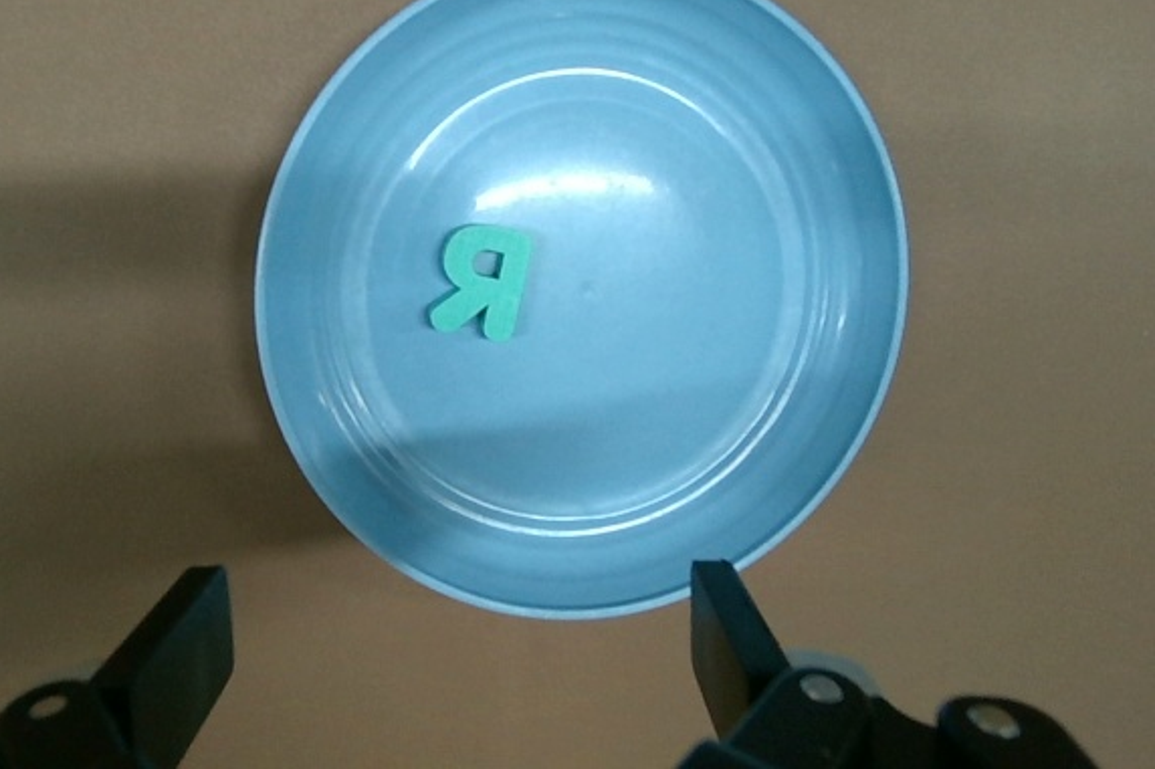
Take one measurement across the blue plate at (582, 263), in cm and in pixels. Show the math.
Actual size ≈ 19.3 cm
Edge pixels: (257, 282), (905, 282)
Size in the image = 905 - 257 = 648 px
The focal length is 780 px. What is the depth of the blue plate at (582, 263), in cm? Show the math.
Depth = focal length · actual size / size in the image = 780 · 19.3 / 648 = 23.2 cm
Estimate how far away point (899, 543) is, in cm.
28.6
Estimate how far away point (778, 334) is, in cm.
25.8
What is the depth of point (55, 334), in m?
0.223
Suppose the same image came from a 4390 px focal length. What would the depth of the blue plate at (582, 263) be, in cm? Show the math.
Depth = focal length · actual size / size in the image = 4390 · 19.3 / 648 = 130.8 cm
